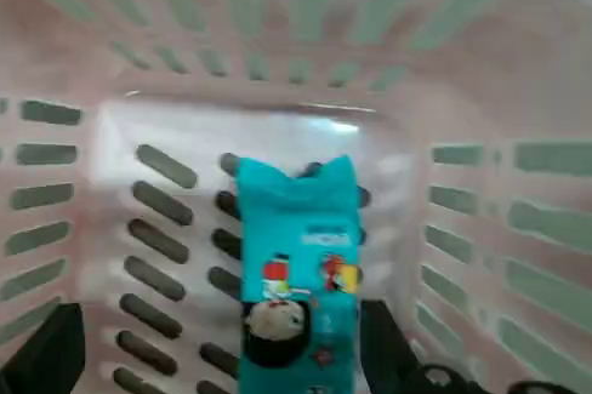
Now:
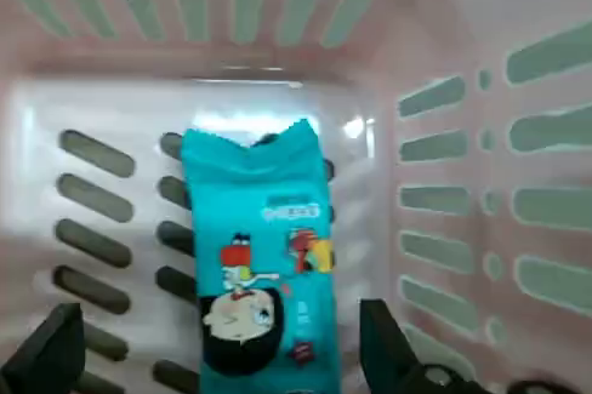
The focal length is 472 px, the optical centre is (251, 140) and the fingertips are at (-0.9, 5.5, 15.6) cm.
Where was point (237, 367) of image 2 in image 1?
[269, 361]
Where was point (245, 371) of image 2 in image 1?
[275, 365]
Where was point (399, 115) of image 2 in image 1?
[430, 160]
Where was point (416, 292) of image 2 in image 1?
[426, 316]
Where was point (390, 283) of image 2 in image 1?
[407, 302]
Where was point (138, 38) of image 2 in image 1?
[208, 76]
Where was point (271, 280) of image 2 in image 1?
[302, 294]
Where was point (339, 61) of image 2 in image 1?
[382, 103]
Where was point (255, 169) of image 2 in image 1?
[298, 196]
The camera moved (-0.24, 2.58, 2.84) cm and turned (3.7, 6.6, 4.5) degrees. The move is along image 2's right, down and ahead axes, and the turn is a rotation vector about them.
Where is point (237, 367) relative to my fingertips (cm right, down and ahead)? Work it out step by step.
Match in image 1: (269, 361)
Lens distortion: small
With the camera's turn undone = (269, 361) rotated by (-3.7, -6.6, -4.5) degrees = (233, 399)
Disparity in y = 399 - 367 = 32 px
Pixels from centre = 399 - 140 = 259 px
Depth = (focal length * move down - pixels from centre * move ahead) / disparity = (472 * 2.58 - 259 * 2.84) / 32 = (1217.76 - 735.56) / 32 = 482.2 / 32 = 15.1 cm
Right of the camera = (x - centre x) * depth / focal length = (237 - 251) * 15.1 / 472 = -0.4 cm
Down from the camera = (y - centre y) * depth / focal length = (367 - 140) * 15.1 / 472 = 7.3 cm
From the fingertips = (right, down, depth) - fingertips = (-0.4, 7.3, 15.1) - (-0.9, 5.5, 15.6) = (0.5, 1.8, -0.5) cm
Would closing now pinch that exact spot? no
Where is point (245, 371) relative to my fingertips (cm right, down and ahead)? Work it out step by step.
Match in image 1: (275, 365)
Lens distortion: small
With the camera's turn undone = (275, 365) rotated by (-3.7, -6.6, -4.5) degrees = (240, 403)
Disparity in y = 403 - 371 = 32 px
Pixels from centre = 403 - 140 = 263 px
Depth = (focal length * move down - pixels from centre * move ahead) / disparity = (472 * 2.58 - 263 * 2.84) / 32 = (1217.76 - 746.92) / 32 = 470.84 / 32 = 14.7 cm
Right of the camera = (x - centre x) * depth / focal length = (245 - 251) * 14.7 / 472 = -0.2 cm
Down from the camera = (y - centre y) * depth / focal length = (371 - 140) * 14.7 / 472 = 7.2 cm
From the fingertips = (right, down, depth) - fingertips = (-0.2, 7.2, 14.7) - (-0.9, 5.5, 15.6) = (0.7, 1.7, -0.9) cm
Would closing now pinch that exact spot? maybe
